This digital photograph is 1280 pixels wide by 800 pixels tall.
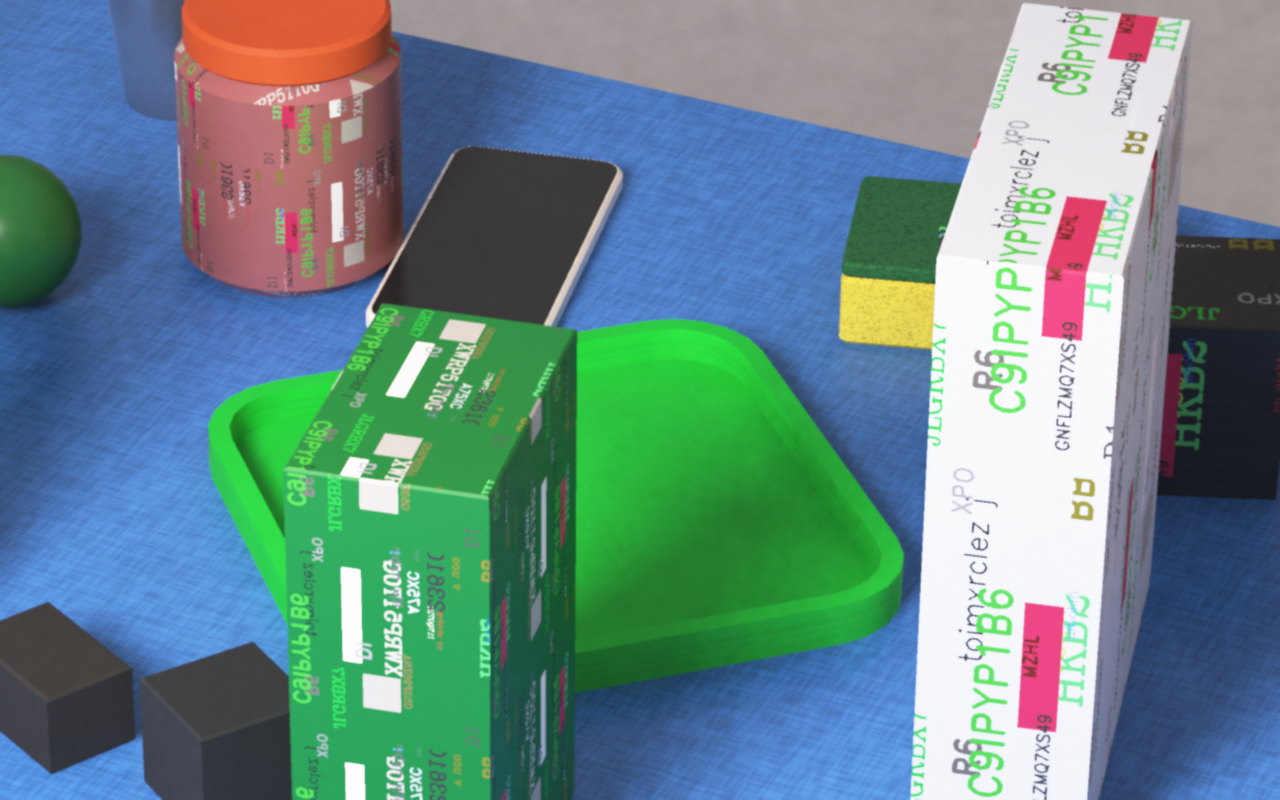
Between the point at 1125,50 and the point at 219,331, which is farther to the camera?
the point at 219,331

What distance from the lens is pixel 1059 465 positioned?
4.891 ft

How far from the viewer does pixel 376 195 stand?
1.86 meters

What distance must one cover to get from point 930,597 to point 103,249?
1.607 ft

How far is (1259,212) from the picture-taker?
3406mm

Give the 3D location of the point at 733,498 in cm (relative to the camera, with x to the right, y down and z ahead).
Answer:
(3.3, 3.4, 174.6)

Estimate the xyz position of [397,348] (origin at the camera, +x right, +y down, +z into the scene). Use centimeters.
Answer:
(-7.2, -1.5, 149.8)

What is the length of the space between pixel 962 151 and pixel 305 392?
1735 millimetres

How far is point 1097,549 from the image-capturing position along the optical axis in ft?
4.93

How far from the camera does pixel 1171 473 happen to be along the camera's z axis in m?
1.75

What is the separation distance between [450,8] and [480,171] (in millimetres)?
1731

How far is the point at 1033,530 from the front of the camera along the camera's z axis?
150.4 cm

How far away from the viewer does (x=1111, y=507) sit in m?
1.51

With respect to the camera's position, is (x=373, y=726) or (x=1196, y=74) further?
(x=1196, y=74)

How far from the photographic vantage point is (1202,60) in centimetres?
360.1

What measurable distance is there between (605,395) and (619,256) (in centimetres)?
10.8

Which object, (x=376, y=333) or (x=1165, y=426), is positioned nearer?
(x=376, y=333)
